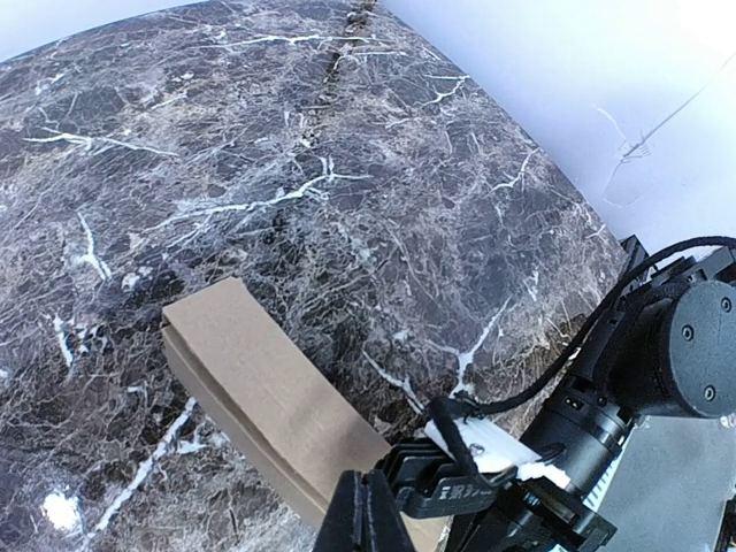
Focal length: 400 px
(1) Along the approach axis, how far is the box located at x=294, y=428 ahead of the jaws (inches)?
Solution: For the fingertips to be even with the box located at x=294, y=428, the arm must advance 2.8 in.
(2) Right or left: which way to slide the gripper toward the box located at x=294, y=428?
Solution: In the photo, the box located at x=294, y=428 is found to the left of the gripper.
